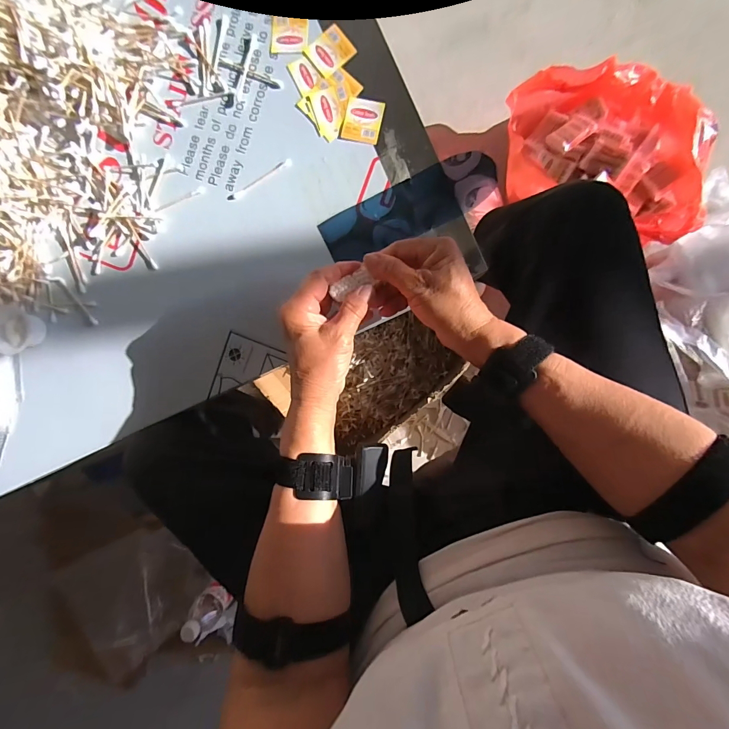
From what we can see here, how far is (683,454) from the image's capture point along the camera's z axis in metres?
0.215

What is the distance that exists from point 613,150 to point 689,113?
0.107m

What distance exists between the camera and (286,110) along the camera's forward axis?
398 millimetres

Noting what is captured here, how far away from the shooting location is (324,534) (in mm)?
277

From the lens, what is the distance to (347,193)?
15.62 inches

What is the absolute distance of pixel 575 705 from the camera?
131 millimetres

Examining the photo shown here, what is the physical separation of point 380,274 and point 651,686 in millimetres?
281

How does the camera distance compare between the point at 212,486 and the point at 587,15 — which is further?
the point at 587,15

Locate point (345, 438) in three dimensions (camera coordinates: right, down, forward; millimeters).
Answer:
(-45, 171, 846)

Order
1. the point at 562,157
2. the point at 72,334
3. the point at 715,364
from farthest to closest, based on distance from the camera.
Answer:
the point at 562,157 → the point at 715,364 → the point at 72,334

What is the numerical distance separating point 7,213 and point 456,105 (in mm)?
860

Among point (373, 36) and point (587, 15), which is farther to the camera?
point (587, 15)

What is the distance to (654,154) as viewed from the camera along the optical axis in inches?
26.83

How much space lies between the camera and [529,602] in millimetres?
169

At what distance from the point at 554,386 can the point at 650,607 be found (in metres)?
0.138

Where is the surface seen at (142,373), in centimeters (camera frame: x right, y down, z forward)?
(-26.2, 1.0, 43.1)

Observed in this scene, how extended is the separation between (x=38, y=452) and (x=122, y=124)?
1.312 feet

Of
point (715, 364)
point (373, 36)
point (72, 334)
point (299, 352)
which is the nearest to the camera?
point (299, 352)

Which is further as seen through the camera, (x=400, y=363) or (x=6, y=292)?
(x=400, y=363)

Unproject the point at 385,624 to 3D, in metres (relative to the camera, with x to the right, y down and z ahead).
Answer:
(0.016, 0.195, 0.273)

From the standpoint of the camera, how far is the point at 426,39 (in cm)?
87.4

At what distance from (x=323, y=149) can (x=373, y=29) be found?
0.134 metres

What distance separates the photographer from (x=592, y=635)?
0.476ft
